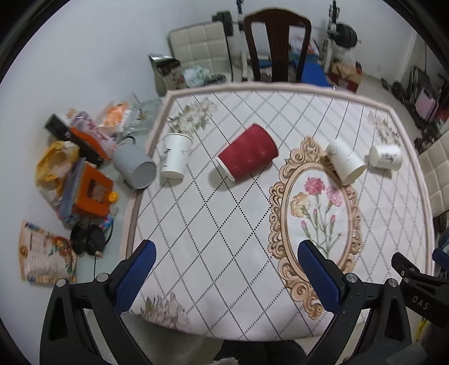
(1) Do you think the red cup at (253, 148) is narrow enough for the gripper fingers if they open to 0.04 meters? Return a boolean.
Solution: false
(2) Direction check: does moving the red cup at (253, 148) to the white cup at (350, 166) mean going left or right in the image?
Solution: right
